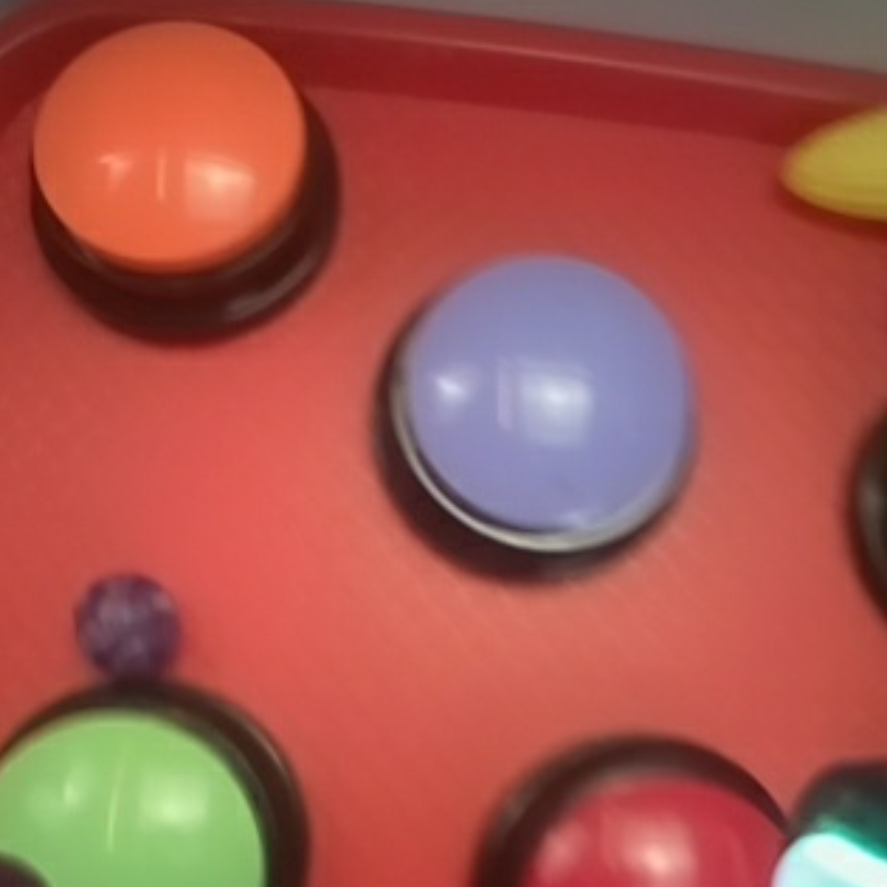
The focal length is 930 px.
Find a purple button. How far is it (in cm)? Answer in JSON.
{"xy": [544, 401], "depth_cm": 22.5}
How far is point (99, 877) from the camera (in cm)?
20.7
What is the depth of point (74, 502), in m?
0.250
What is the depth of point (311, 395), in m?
0.257
